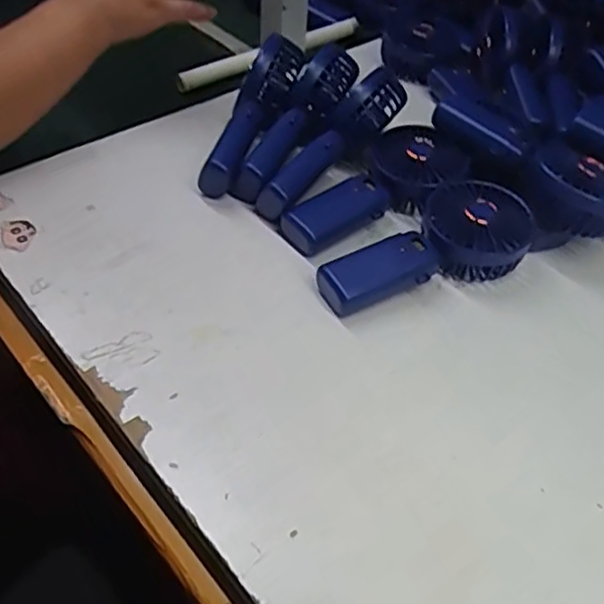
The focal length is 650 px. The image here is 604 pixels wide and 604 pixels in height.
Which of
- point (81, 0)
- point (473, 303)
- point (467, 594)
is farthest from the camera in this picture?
point (81, 0)

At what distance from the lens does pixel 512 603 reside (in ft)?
1.162

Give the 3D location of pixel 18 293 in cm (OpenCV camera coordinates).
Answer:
(-21.0, -0.6, 47.9)

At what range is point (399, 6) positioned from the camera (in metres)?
0.849

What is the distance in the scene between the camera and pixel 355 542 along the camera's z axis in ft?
1.199

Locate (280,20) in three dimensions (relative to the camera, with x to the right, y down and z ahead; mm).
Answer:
(-25, -315, 726)

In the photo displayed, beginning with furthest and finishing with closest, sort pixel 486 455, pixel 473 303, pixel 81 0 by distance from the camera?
pixel 81 0 → pixel 473 303 → pixel 486 455

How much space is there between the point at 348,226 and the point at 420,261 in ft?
0.254

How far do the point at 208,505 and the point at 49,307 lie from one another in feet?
0.647

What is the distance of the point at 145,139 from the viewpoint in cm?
65.3

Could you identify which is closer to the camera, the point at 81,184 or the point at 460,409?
the point at 460,409

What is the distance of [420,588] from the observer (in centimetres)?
35.3

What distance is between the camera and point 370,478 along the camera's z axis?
0.396m

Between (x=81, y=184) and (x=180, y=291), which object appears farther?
(x=81, y=184)

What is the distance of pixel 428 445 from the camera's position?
1.368 feet

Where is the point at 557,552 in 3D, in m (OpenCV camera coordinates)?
(0.149, 0.146, 0.377)

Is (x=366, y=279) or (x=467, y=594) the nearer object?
(x=467, y=594)

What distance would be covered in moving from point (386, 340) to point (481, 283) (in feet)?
0.358

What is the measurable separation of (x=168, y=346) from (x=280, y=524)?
155 mm

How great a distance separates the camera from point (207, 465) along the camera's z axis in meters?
0.399

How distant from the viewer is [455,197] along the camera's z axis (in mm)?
549

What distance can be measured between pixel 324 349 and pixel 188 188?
216 mm

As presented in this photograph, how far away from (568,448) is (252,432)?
20.9 cm
